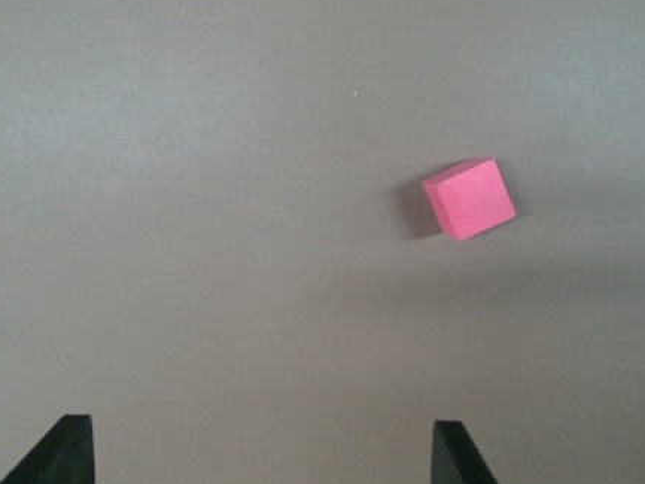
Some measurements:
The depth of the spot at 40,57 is fifty-seven centimetres.
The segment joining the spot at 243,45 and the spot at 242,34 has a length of one centimetre.
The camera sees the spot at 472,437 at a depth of sixty-five centimetres.
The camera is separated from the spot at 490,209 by fifty-five centimetres.
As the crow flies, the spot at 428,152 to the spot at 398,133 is four centimetres.
